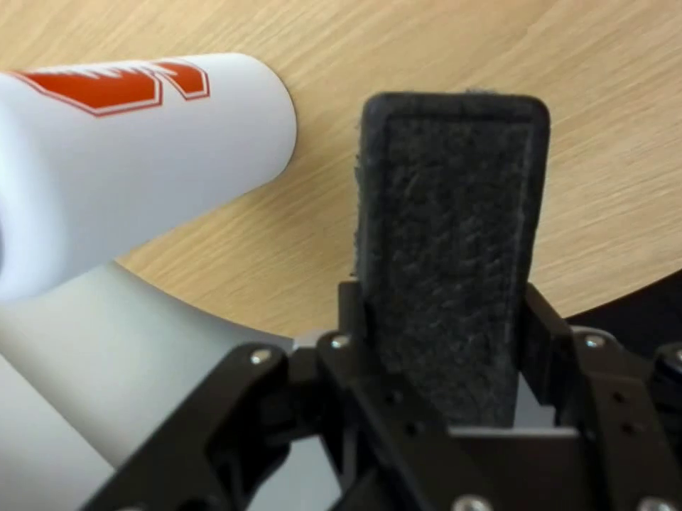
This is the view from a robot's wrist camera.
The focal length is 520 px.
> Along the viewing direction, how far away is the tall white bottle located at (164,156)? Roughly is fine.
Around 9 in.
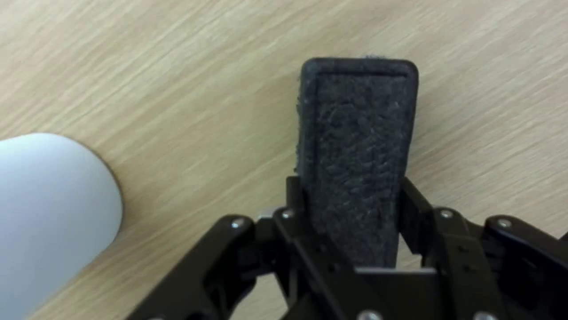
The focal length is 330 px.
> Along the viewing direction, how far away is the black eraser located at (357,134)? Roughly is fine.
Around 6 in.
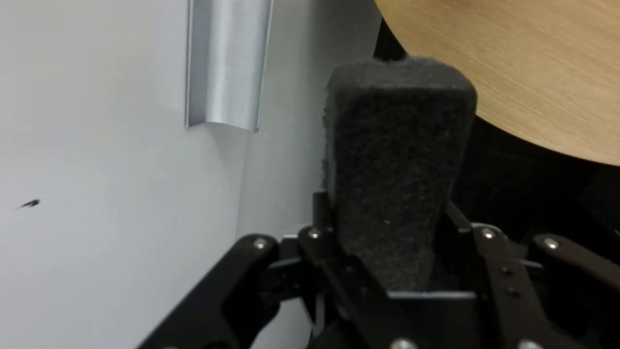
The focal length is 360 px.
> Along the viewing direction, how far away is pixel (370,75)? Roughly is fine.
Around 5 in.
